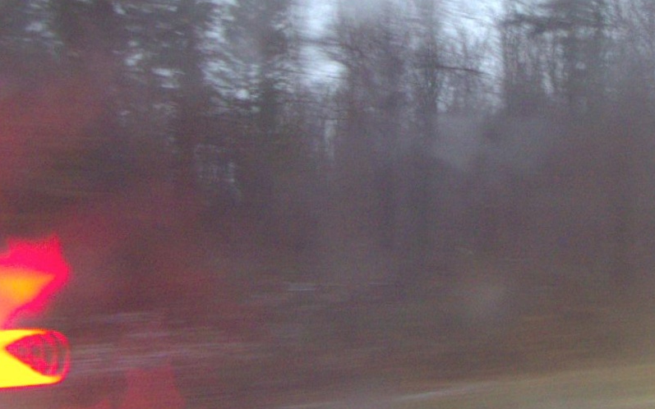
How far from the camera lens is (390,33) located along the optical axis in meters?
13.2

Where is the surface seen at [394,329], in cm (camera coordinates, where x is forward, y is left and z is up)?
(1196, -101, -179)

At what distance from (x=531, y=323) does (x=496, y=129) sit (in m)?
6.01

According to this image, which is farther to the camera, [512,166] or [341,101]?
[512,166]

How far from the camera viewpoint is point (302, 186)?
74.8 feet

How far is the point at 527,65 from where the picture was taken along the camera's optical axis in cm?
2493

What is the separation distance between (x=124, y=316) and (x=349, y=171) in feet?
35.6

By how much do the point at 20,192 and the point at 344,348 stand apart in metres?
9.19

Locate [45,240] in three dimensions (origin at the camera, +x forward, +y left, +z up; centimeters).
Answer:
(262, 88, -11)

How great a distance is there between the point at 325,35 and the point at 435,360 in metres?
7.83

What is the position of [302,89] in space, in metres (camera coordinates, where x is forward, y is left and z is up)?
(20.16, 0.59, 2.72)

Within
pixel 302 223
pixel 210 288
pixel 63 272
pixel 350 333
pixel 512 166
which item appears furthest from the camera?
pixel 512 166

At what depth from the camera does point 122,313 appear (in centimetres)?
261

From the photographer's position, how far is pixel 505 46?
25.4 meters

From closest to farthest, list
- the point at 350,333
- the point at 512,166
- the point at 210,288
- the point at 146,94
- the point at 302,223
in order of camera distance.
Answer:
the point at 210,288
the point at 350,333
the point at 146,94
the point at 302,223
the point at 512,166

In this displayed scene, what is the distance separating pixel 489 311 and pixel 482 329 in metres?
0.32

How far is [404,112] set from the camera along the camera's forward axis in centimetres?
1598

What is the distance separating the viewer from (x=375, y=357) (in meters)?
11.7

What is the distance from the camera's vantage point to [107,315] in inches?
101

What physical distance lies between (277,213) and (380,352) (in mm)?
8519

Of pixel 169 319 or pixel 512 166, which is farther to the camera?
pixel 512 166

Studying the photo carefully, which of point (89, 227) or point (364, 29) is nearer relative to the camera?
point (89, 227)

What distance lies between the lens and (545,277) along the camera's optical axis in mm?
13650
